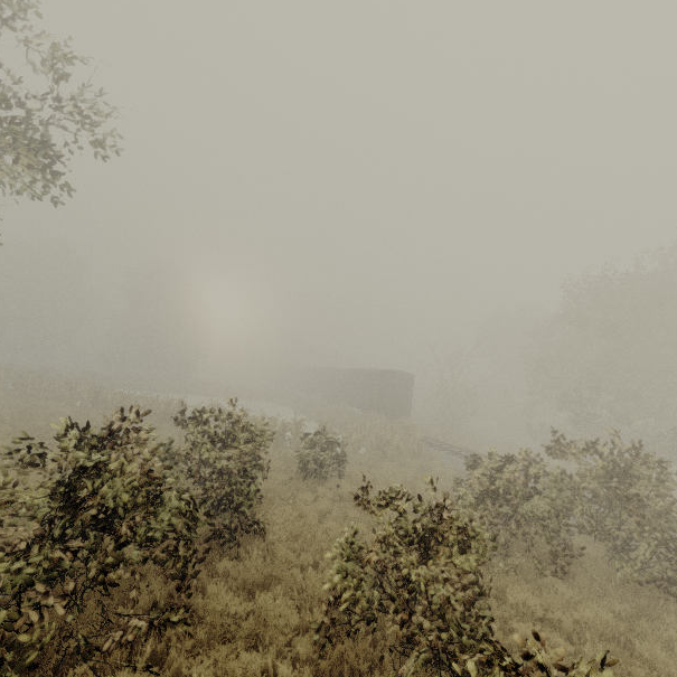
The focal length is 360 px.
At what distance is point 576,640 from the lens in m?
5.91

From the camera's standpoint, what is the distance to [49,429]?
15803 millimetres

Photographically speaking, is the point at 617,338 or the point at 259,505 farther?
the point at 617,338

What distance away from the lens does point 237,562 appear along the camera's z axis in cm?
730

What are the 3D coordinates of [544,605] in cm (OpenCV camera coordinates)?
(389, 506, 674)

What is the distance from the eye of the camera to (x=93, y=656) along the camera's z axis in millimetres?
4744

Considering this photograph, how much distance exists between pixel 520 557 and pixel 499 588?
1.41 m

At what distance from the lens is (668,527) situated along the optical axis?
25.6ft

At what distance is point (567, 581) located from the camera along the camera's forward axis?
27.0ft

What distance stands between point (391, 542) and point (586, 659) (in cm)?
411

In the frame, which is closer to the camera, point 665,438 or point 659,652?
point 659,652

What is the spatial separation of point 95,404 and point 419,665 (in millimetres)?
26566

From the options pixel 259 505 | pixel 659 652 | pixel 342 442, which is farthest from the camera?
pixel 342 442

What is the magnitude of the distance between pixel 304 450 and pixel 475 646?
30.0 feet

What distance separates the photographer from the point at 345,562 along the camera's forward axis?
5.07m

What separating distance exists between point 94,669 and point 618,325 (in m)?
24.9

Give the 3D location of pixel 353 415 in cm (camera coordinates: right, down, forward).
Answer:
(124, 656, 3029)

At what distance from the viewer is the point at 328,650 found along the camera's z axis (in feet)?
15.7

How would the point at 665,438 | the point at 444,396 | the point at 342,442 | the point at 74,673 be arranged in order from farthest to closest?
the point at 444,396 > the point at 665,438 > the point at 342,442 > the point at 74,673

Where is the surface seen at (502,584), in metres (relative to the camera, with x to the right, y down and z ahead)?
(3.37, 5.04, 7.30)

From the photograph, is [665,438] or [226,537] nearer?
[226,537]

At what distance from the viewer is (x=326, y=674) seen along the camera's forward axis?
4752 mm
